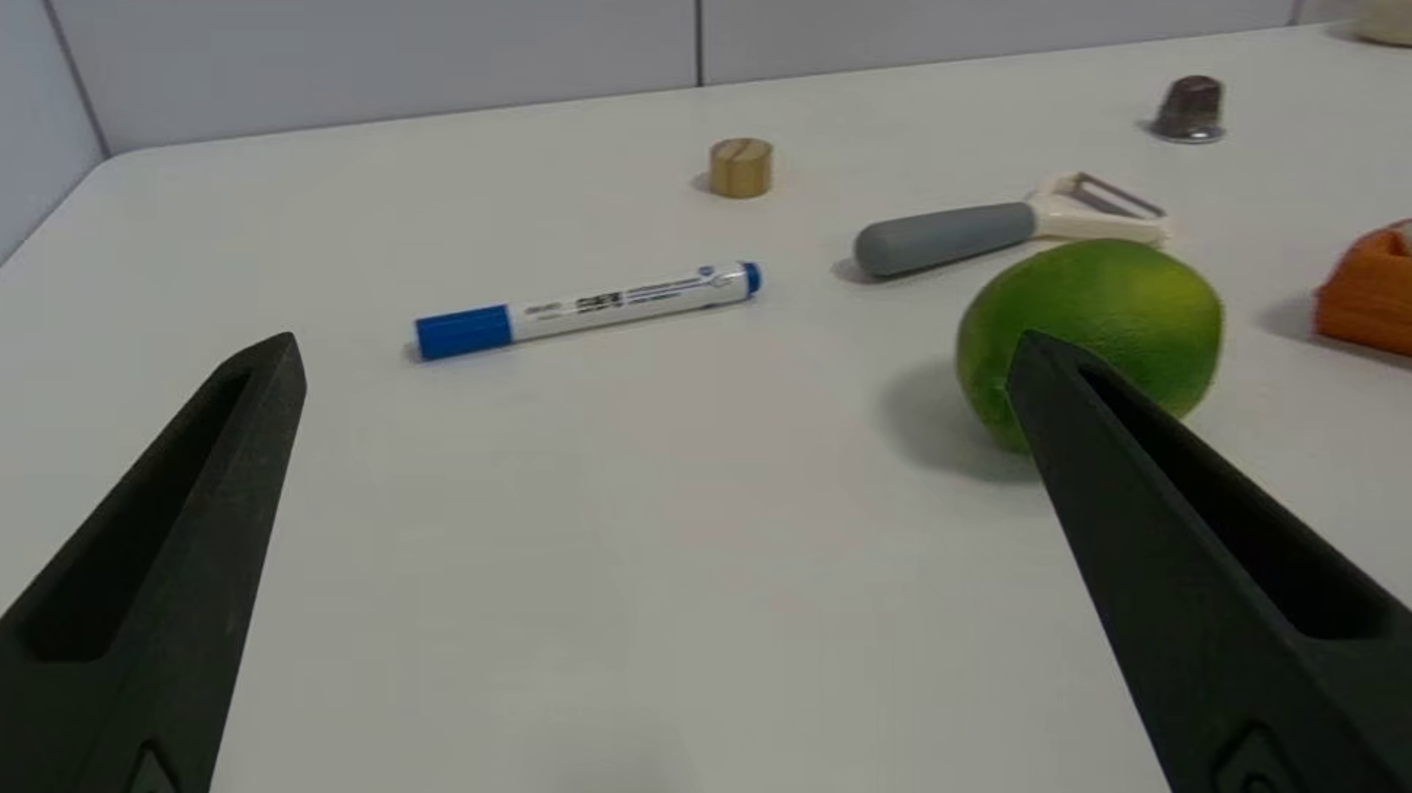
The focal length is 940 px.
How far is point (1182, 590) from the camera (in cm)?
8.7
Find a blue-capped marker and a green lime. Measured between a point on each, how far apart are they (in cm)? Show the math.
Blue-capped marker: at (489, 328), depth ≈ 37.6 cm
Green lime: at (1098, 291), depth ≈ 26.7 cm
Gap across the image ≈ 18.6 cm
Depth gap = 37.6 - 26.7 = 10.9 cm
Straight-line distance = √(gap across the image² + depth gap²) = √(18.6² + 10.9²) = 21.6 cm
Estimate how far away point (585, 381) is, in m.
0.361
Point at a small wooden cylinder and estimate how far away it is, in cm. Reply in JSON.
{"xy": [741, 153], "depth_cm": 47.6}
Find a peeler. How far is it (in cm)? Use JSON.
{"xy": [1079, 207], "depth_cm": 44.5}
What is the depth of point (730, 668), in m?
0.250
